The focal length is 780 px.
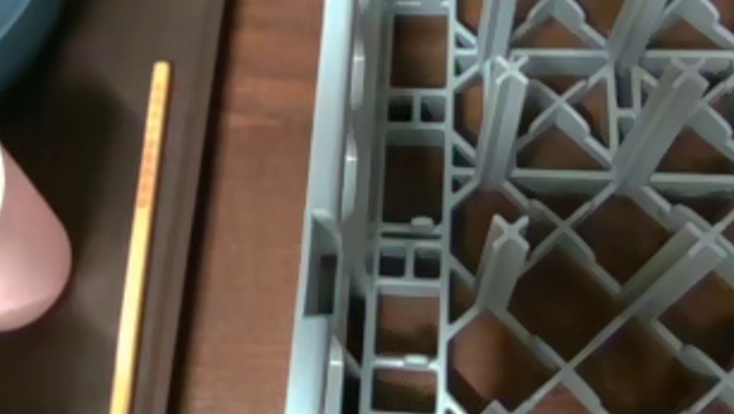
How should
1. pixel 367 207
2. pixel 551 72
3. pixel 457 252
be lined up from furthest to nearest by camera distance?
pixel 551 72 → pixel 457 252 → pixel 367 207

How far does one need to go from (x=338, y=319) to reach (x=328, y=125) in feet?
0.190

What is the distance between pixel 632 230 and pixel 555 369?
0.208 feet

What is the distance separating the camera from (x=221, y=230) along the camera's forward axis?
0.331 metres

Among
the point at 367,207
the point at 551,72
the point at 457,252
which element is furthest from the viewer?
the point at 551,72

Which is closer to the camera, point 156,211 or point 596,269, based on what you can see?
point 596,269

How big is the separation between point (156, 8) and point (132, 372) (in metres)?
0.178

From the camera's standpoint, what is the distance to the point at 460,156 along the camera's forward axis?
32.6cm

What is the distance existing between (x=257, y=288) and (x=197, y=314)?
0.089 feet

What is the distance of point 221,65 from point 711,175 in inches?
8.41

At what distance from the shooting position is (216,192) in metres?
0.337

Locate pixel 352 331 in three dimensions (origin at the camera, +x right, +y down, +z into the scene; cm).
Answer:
(-0.6, 4.6, 28.9)

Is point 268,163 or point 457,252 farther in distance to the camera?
point 268,163

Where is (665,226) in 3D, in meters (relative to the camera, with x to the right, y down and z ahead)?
(0.115, 0.007, 0.312)

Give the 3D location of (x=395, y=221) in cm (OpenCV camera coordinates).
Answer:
(1.1, 0.6, 31.9)

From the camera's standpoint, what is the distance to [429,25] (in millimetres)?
352

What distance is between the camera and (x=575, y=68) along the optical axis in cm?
33.4

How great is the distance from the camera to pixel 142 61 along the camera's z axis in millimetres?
363

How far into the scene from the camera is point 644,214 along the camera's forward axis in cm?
31.5

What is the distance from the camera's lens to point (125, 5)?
375 mm

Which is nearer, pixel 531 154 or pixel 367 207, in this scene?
pixel 367 207

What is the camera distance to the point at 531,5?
34.5 centimetres
